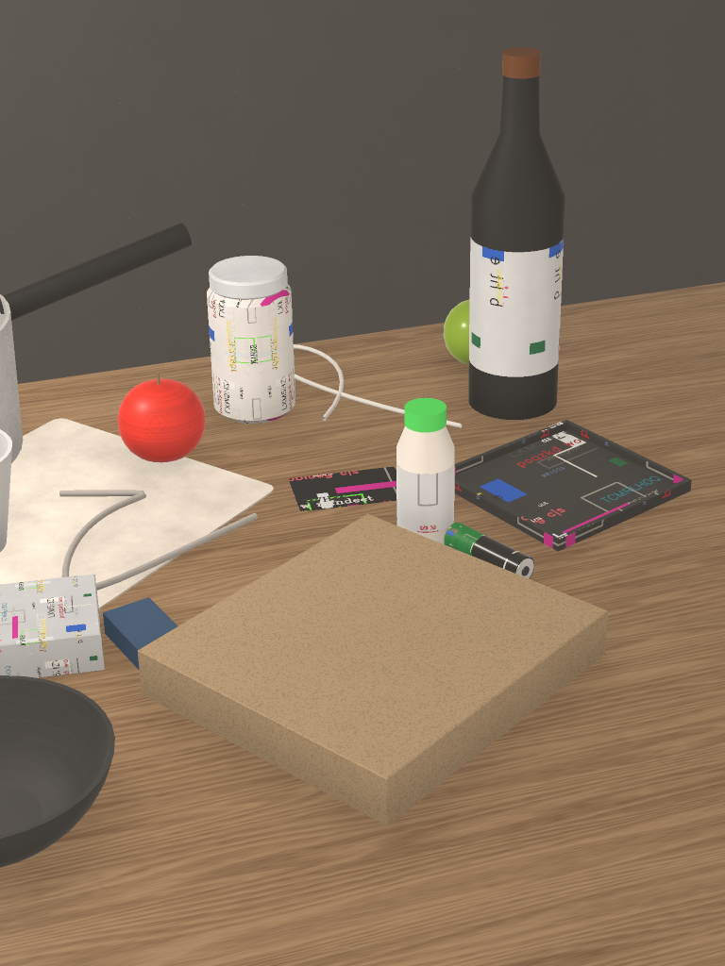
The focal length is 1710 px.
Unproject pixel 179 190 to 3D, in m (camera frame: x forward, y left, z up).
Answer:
(1.799, 0.192, 0.308)

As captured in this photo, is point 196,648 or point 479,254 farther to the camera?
point 479,254

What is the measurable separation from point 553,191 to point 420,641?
1.463 ft

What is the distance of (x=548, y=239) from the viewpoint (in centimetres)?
137.3

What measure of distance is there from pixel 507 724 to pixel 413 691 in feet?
0.212

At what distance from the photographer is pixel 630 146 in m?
1.938

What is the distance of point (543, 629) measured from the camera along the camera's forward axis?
1098 mm

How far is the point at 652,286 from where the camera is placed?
80.01 inches

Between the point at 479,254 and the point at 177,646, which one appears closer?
the point at 177,646

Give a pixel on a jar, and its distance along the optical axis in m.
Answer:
(251, 339), 1.401 m

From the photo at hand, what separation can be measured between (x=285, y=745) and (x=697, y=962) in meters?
0.273

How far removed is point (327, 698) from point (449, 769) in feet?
0.280

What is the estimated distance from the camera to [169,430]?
52.92 inches

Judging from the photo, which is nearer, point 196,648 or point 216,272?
point 196,648

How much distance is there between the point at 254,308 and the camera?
1389mm

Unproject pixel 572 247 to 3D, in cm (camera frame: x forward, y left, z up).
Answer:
(197.5, -24.2, 27.2)

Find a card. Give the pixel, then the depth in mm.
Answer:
(345, 489), 1339 mm

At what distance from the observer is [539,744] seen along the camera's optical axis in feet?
3.443

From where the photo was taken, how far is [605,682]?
3.628ft
